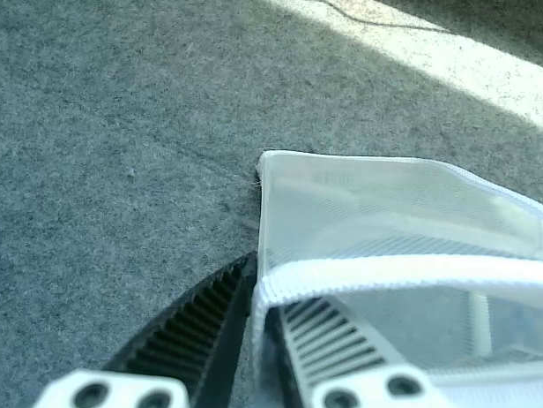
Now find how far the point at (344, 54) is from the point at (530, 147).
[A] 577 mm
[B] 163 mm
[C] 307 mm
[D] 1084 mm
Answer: B
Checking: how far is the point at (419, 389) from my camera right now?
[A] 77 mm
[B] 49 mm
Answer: A
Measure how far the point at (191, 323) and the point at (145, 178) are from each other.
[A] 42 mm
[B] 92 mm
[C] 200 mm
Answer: C
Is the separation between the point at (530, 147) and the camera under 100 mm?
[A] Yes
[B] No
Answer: B
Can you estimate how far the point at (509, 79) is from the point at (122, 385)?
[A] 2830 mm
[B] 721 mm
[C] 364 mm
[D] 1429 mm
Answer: C
